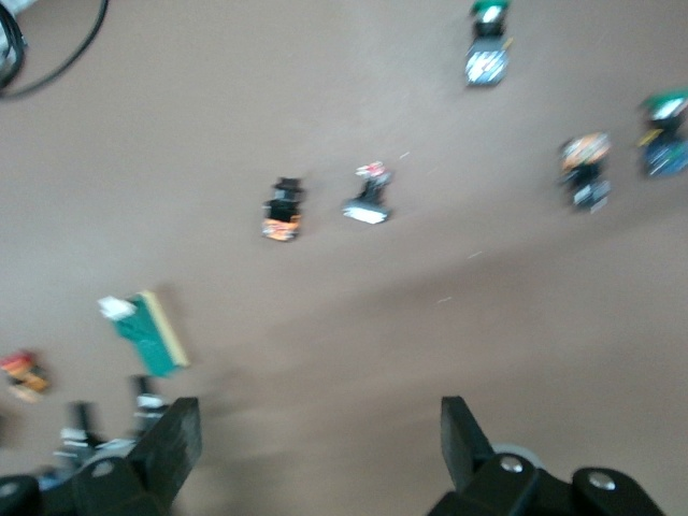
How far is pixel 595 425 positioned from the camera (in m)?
0.519

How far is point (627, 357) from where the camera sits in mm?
493

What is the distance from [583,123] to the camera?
446mm

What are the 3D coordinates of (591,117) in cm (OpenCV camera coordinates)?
(26.3, -15.3, 44.3)

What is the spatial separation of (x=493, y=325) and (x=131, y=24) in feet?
1.927

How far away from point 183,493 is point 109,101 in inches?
24.01

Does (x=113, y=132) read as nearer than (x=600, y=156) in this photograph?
No

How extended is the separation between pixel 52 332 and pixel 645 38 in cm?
87.1

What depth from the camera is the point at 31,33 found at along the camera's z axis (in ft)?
1.779

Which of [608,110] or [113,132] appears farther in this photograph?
[113,132]

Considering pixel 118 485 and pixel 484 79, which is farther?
pixel 484 79

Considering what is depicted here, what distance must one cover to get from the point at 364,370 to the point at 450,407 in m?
0.435

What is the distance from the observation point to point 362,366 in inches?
22.10

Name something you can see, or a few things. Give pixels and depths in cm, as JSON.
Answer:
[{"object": "switch", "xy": [151, 330], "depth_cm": 57.8}]

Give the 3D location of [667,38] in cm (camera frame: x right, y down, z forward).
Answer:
(32.1, -22.2, 41.5)

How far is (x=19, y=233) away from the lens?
2.023 feet

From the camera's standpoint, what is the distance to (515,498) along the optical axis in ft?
0.303

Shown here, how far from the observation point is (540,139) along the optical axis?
45.7cm
